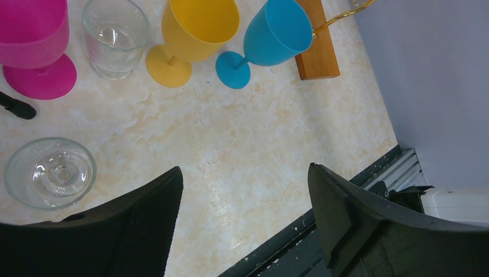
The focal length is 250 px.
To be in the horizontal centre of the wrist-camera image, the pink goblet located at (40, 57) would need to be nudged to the right.
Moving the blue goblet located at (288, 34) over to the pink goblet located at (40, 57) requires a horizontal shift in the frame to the left.
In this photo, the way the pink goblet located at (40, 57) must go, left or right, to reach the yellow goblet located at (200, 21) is right.
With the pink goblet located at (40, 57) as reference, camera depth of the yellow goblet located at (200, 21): farther.
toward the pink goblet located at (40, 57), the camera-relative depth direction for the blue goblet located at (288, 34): closer
